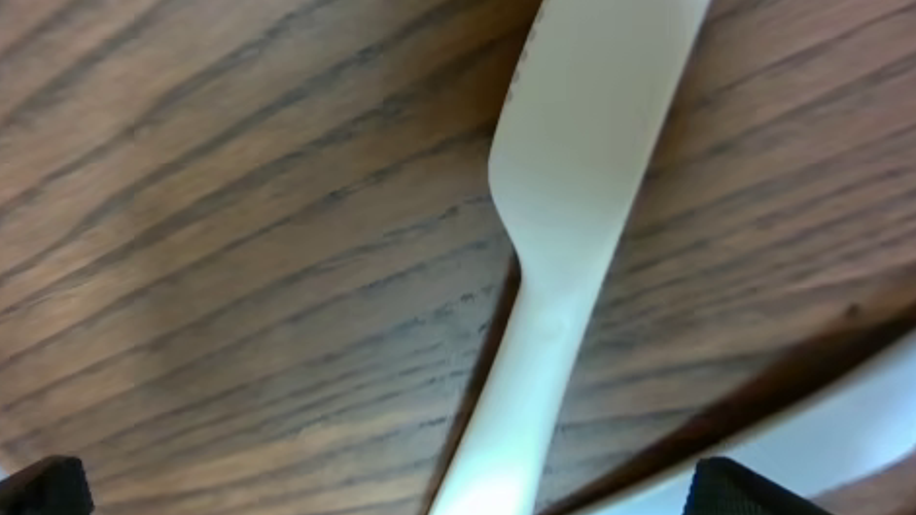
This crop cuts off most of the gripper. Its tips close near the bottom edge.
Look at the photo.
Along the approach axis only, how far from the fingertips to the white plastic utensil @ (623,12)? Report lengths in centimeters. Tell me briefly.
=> Estimated 2.6 centimetres.
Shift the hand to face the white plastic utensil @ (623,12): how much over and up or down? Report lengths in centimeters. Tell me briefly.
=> About 3.6 centimetres right and 6.6 centimetres up.
